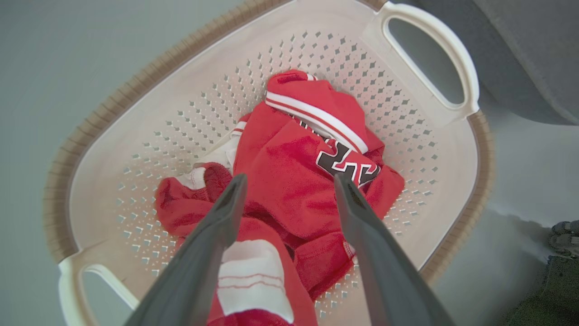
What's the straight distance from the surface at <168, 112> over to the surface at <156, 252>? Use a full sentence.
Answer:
From the surface at <168, 112> to the surface at <156, 252> it is 11.3 centimetres.
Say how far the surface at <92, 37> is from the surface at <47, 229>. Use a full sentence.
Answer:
The estimated distance from the surface at <47, 229> to the surface at <92, 37> is 27.9 centimetres.
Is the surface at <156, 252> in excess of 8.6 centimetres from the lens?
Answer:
Yes
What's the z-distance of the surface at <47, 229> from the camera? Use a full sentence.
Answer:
From the lens, the surface at <47, 229> is about 11.1 centimetres away.
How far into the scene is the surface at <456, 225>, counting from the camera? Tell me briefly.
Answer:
The depth at the surface at <456, 225> is 16.7 centimetres.
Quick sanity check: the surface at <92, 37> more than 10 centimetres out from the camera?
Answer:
Yes
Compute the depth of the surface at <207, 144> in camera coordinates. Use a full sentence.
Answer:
In this image, the depth of the surface at <207, 144> is roughly 25.0 centimetres.
